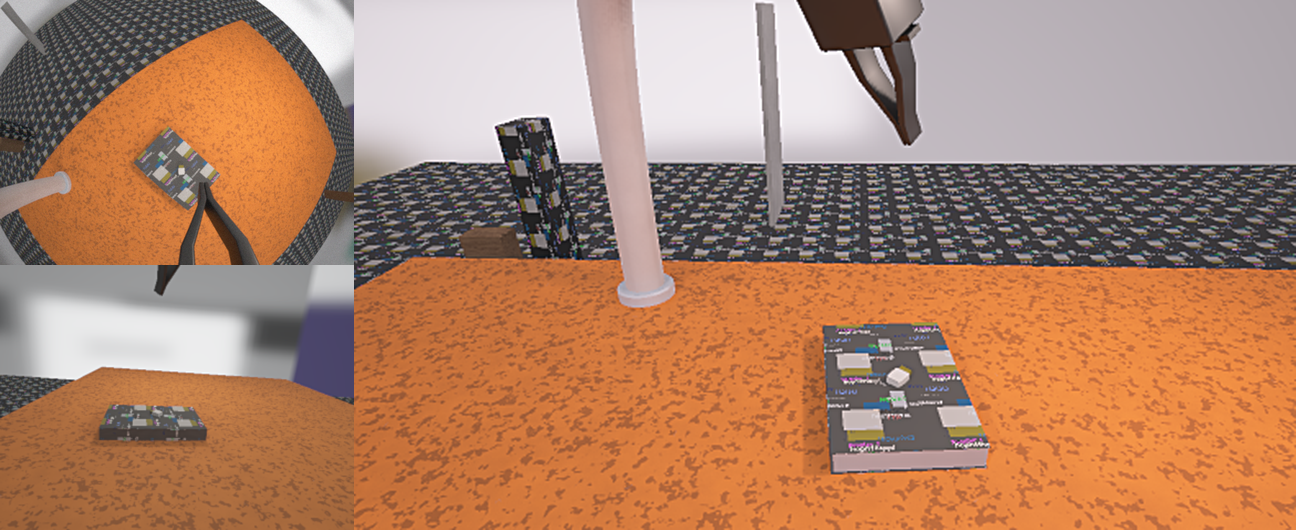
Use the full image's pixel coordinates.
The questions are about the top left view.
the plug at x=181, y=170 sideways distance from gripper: 2.0 centimeters to the left
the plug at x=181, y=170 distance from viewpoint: 41.2 centimeters
